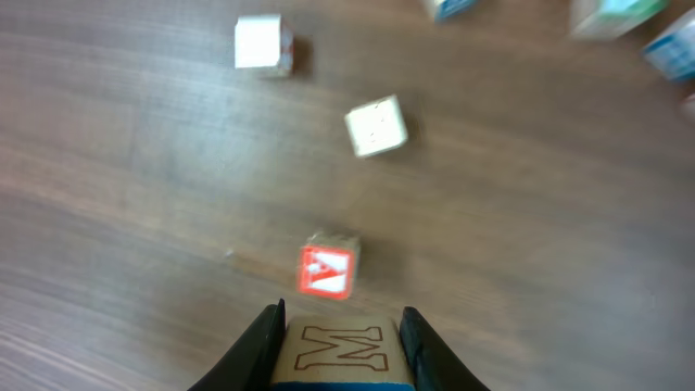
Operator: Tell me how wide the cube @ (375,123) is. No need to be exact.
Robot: About 4 centimeters.
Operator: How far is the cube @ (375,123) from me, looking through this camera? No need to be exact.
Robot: About 23 centimeters.
